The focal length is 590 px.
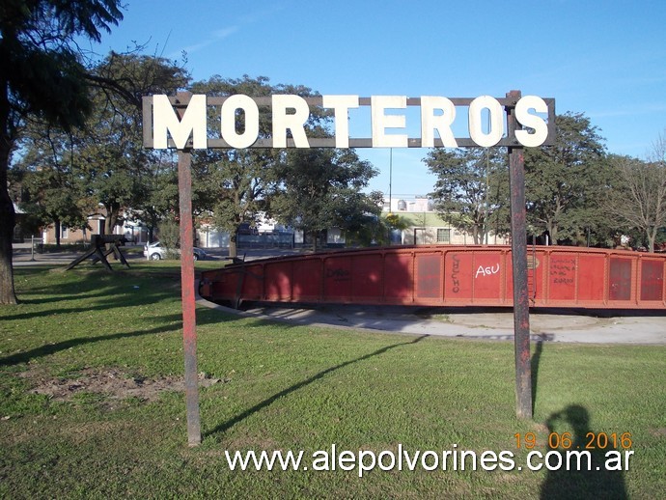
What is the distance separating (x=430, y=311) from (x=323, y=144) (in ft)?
48.1

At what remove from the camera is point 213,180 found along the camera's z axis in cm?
3584

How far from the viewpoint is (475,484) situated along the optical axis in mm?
4371

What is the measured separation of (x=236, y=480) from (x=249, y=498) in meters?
0.31

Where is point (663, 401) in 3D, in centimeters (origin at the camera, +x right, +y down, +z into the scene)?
(365, 167, 655)

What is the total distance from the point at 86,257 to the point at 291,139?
22.8 metres

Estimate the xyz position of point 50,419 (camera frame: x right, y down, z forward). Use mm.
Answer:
(-2712, 1627, 5699)

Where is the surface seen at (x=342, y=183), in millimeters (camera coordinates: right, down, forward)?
(454, -3277, 29406)

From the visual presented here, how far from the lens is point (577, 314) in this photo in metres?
19.4

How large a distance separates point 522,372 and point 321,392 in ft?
7.25

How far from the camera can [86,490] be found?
4.11m

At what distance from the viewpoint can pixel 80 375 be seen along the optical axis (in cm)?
746

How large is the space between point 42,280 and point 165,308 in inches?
359

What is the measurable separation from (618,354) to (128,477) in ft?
28.4

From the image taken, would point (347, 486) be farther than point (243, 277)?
No

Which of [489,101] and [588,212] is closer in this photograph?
[489,101]

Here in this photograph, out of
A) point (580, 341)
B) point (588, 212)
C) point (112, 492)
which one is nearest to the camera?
point (112, 492)

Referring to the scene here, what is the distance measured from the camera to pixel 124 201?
121ft

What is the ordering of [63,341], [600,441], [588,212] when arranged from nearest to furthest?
[600,441], [63,341], [588,212]

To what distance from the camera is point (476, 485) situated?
4.36 m

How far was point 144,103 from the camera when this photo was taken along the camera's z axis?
207 inches

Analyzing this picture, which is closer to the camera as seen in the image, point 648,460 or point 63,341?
point 648,460

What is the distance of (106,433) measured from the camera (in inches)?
209
